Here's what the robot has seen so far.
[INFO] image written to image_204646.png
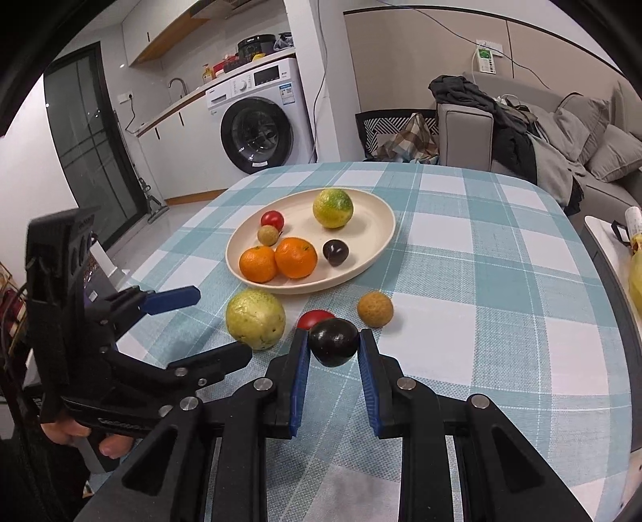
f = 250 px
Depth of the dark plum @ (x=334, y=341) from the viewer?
4.3 inches
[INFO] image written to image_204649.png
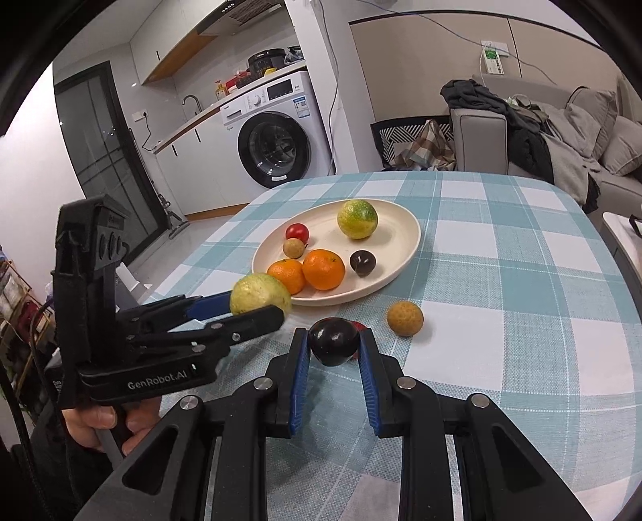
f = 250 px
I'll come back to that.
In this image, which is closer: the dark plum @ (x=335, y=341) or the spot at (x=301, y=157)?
the dark plum @ (x=335, y=341)
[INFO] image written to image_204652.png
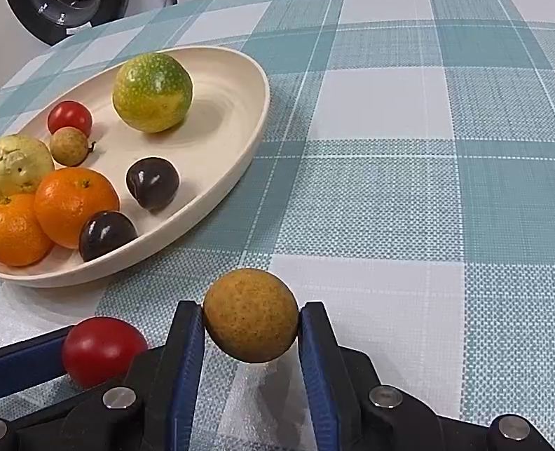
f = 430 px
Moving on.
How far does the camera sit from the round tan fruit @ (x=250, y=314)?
4.4 inches
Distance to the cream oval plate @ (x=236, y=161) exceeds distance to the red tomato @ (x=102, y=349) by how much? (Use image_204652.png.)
1.7 inches
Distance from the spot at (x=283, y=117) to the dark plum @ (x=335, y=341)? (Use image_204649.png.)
51.5 inches
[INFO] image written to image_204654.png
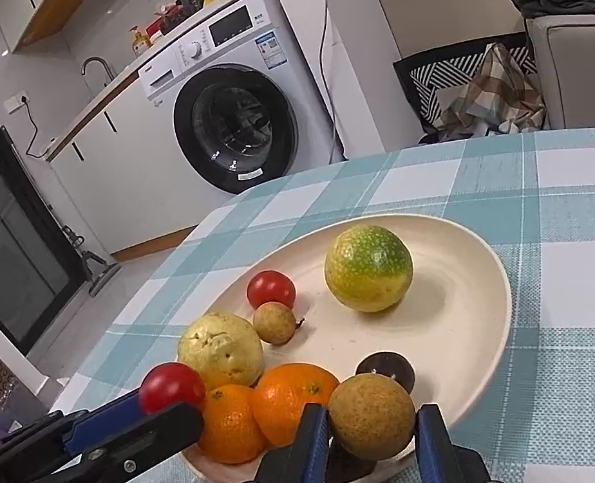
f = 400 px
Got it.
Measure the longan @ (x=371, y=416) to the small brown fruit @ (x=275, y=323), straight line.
5.0 inches
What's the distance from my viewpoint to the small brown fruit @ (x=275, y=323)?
8.8 inches
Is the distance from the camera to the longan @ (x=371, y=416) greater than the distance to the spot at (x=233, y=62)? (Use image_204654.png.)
no
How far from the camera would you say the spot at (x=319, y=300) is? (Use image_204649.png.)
8.1 inches
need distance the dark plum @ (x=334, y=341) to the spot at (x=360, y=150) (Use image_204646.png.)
66.2 inches
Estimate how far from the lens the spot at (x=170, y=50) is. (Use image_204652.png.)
11.1 inches
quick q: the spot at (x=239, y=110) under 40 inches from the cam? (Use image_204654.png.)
no
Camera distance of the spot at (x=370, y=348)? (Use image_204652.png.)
5.4 inches
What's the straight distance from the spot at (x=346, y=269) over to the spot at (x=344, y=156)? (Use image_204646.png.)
48.2 inches
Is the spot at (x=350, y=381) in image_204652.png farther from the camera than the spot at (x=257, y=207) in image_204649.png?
no
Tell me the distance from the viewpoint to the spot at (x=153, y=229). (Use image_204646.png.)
68.7 inches
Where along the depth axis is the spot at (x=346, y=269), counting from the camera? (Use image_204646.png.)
9.5 inches
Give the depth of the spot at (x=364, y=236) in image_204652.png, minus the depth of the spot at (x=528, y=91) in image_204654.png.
-42.7 inches
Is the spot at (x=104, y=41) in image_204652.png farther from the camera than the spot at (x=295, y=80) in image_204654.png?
no
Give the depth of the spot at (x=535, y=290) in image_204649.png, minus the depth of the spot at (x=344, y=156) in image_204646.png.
-42.9 inches
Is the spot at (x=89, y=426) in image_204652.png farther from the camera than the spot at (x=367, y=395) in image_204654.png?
no
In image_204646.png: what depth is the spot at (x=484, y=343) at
6.3 inches
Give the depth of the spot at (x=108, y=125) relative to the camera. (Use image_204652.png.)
10.9 inches
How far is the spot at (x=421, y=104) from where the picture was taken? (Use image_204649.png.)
49.3 inches
